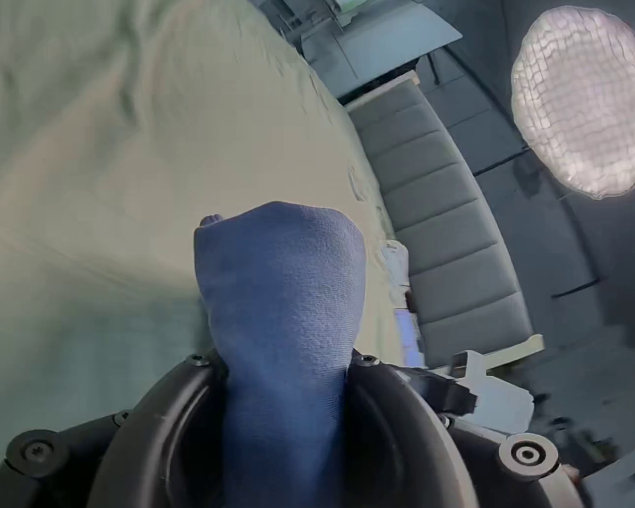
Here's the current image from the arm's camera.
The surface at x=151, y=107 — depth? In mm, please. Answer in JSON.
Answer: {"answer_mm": 214}
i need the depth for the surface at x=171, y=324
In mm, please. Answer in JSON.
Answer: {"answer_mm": 181}
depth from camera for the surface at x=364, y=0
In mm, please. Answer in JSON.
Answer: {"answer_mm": 2626}
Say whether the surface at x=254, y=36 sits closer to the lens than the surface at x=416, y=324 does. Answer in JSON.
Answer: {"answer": true}
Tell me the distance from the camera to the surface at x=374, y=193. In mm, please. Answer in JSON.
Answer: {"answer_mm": 977}
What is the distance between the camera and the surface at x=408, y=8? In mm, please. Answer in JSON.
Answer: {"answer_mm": 2491}
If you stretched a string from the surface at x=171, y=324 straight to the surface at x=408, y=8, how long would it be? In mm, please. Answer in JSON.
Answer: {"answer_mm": 4036}
